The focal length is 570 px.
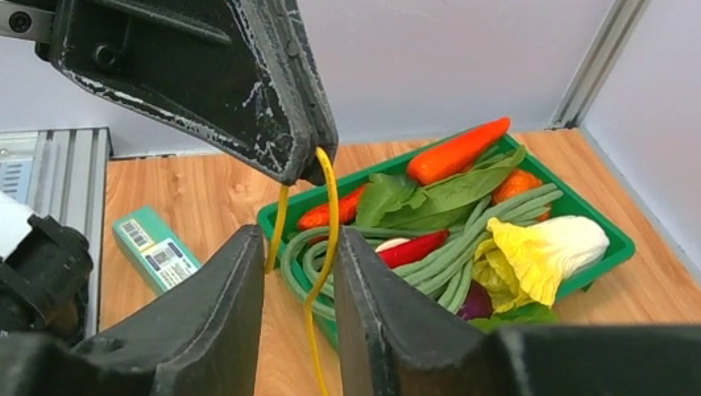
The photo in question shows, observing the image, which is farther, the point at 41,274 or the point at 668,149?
the point at 668,149

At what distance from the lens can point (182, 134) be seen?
792 millimetres

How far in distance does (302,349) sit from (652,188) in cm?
55.4

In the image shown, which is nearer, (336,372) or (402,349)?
(402,349)

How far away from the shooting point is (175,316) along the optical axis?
8.6 centimetres

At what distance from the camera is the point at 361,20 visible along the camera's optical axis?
73.6cm

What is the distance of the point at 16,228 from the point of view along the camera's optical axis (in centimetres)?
44.0

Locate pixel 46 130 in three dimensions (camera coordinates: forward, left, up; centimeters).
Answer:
(73.5, 41.5, 9.2)

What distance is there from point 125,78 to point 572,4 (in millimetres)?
784

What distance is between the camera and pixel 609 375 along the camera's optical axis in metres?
0.03

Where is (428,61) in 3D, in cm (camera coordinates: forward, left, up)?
(81.3, -11.0, 19.6)

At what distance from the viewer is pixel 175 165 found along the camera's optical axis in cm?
73.4

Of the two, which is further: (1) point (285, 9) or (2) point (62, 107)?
(2) point (62, 107)

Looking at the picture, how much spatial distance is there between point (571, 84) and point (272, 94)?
0.89 meters

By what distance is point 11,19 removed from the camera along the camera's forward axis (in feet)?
0.46

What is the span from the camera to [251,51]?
0.12 metres

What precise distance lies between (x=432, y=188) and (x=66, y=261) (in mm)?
403
